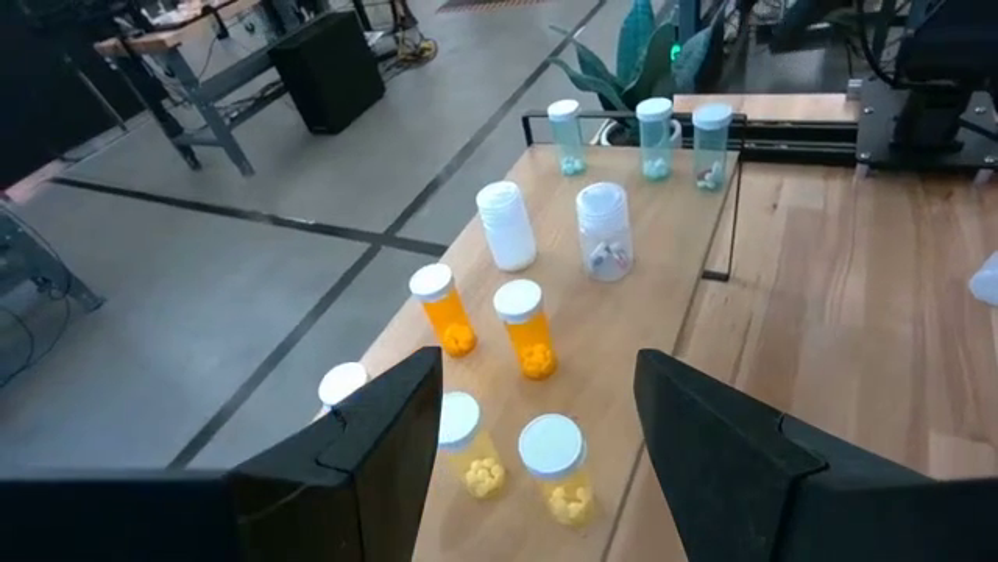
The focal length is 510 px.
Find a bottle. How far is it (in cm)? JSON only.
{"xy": [504, 216], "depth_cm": 35.7}
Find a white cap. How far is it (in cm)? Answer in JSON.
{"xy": [552, 444], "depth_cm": 20.4}
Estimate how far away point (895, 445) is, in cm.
36.5
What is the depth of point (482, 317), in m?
0.352
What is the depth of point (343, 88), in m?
3.291
